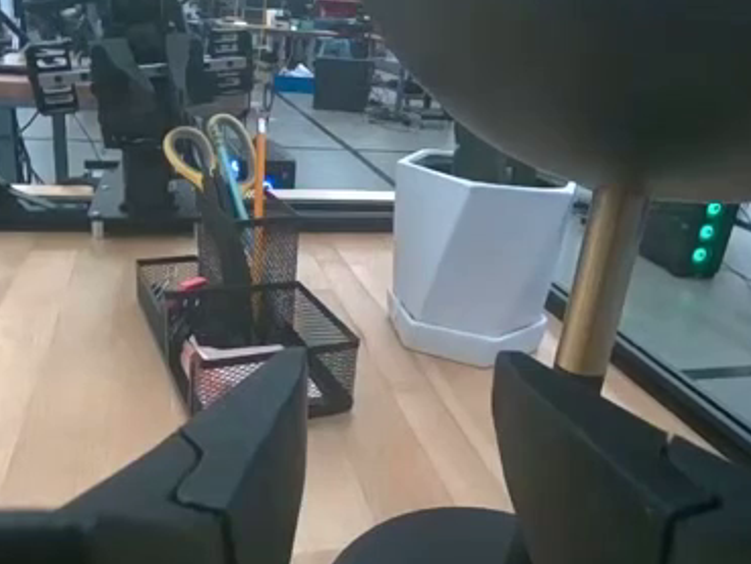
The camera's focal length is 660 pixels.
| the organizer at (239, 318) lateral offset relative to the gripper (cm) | 8.4 left |
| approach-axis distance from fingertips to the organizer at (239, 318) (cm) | 34.9 |
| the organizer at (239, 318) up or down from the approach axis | down |
